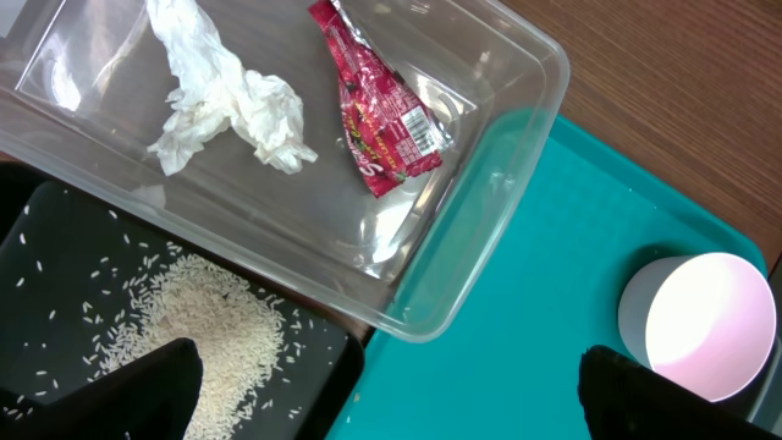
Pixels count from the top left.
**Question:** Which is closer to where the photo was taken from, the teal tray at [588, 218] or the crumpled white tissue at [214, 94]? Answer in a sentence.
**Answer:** Of the crumpled white tissue at [214, 94] and the teal tray at [588, 218], the one nearer the lens is the crumpled white tissue.

